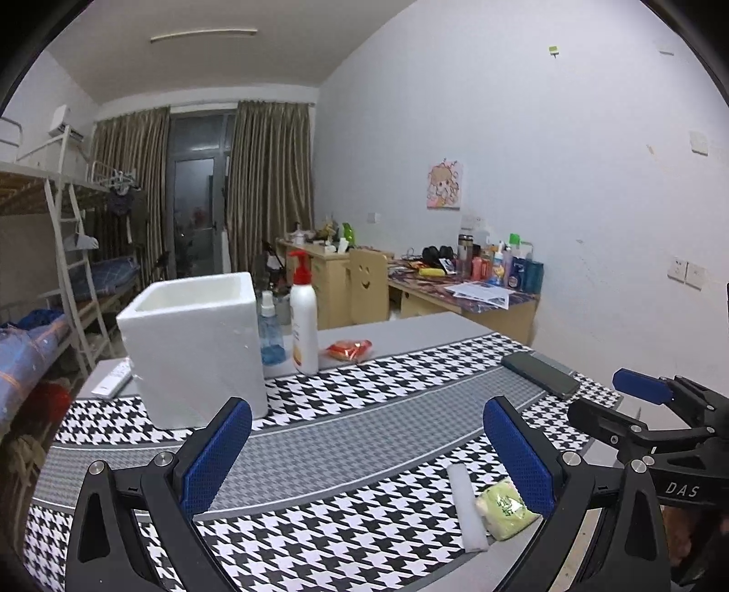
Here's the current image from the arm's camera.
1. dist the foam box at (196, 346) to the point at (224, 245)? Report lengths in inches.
around 147 inches
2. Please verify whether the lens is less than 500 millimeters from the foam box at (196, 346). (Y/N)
Y
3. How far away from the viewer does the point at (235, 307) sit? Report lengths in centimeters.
around 28 centimeters
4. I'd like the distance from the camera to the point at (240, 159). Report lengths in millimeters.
around 3014 millimeters
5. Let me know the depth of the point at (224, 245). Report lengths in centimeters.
around 340 centimeters
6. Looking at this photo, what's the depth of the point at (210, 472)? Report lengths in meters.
around 0.07 meters
